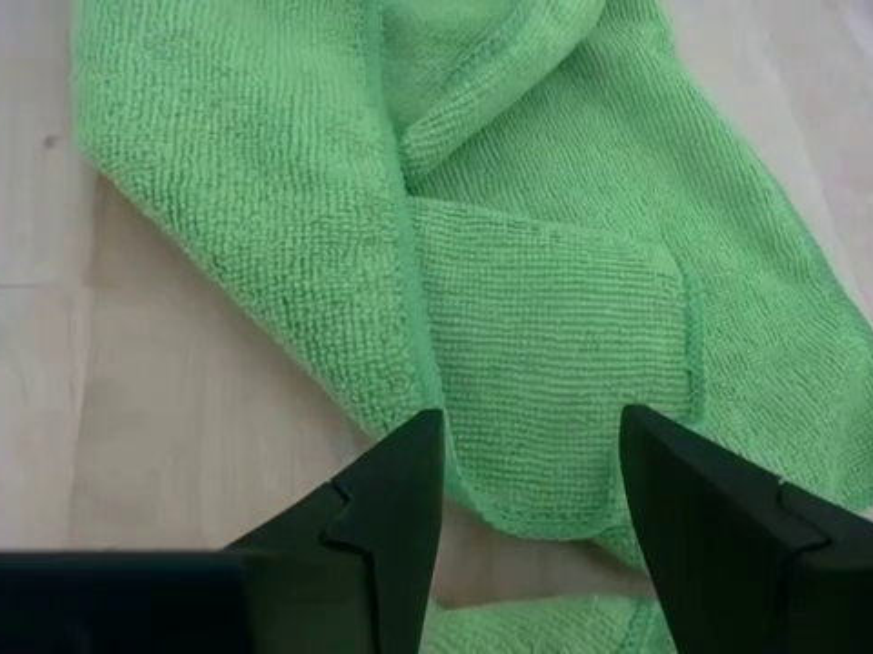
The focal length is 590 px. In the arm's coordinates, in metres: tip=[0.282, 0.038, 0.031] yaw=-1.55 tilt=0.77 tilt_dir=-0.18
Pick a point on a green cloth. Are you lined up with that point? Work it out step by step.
Green cloth: at (517, 482)
Spot straight below the gripper: (495, 457)
Gap right in the picture: about 0.006 m
Gap up in the picture: about -0.005 m
Picture right, in the arm's axes = (cos(yaw), sin(yaw)) = (cos(-1.55), sin(-1.55)) = (0.021, -1.000)
Picture up, in the arm's axes = (-sin(yaw), cos(yaw)) = (1.000, 0.021)
Move = gap right * picture right + gap up * picture up = 0.006 * (0.021, -1.000) + (-0.005) * (1.000, 0.021) = (-0.005, -0.006) m
Goal = tip + move = (0.282, 0.038) + (-0.005, -0.006) = (0.277, 0.032) m
Length of the move = sqrt((-0.005)^2 + (-0.006)^2) = 0.008 m
Lined up (within 0.02 m)? 0.008 < 0.02, so yes
